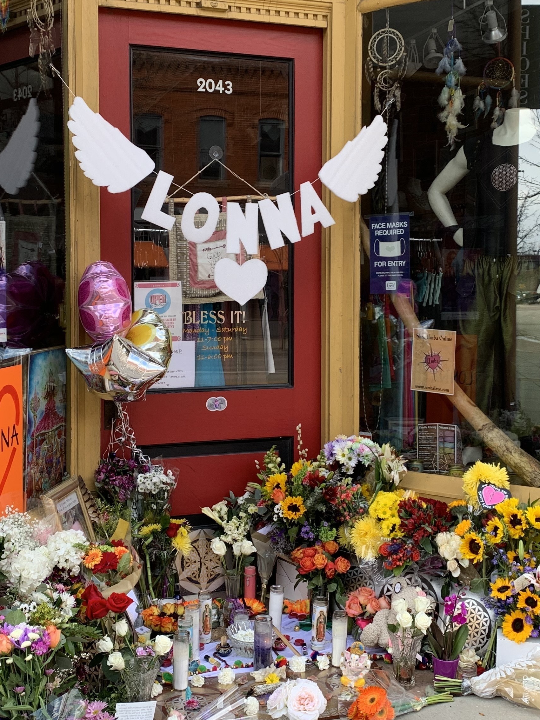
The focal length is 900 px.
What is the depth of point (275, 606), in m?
4.348
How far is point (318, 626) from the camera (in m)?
4.168
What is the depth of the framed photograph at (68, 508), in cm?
417.2
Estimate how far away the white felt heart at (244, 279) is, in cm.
436.3
